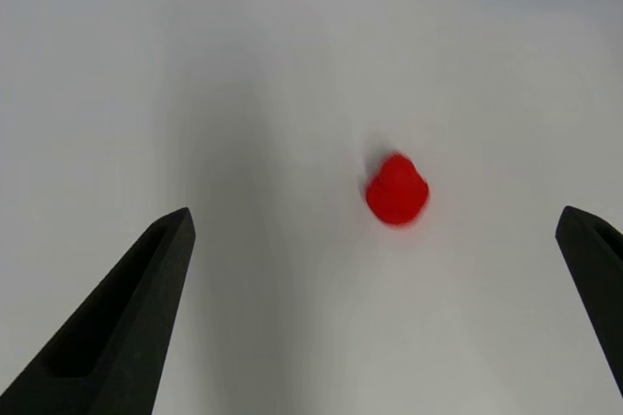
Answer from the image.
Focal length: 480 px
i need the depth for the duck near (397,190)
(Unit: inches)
13.3

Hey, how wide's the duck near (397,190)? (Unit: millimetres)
42

